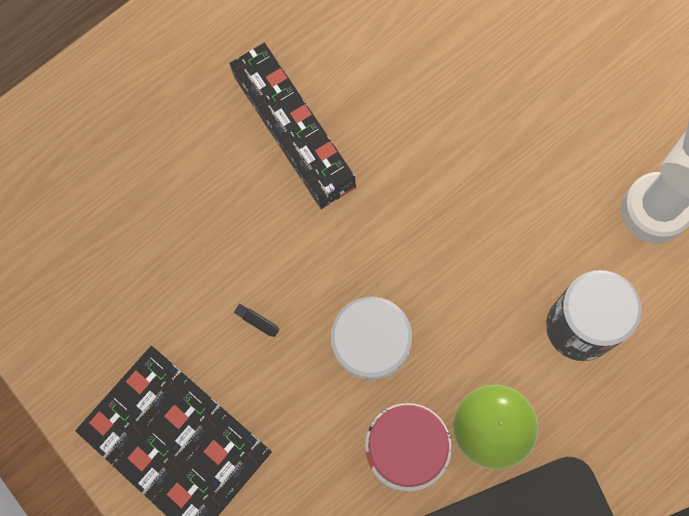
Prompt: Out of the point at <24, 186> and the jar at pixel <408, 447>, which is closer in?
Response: The jar at pixel <408, 447>

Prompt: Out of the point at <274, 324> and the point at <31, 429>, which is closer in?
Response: The point at <274, 324>

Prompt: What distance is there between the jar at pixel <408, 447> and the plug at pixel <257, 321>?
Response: About 23.6cm

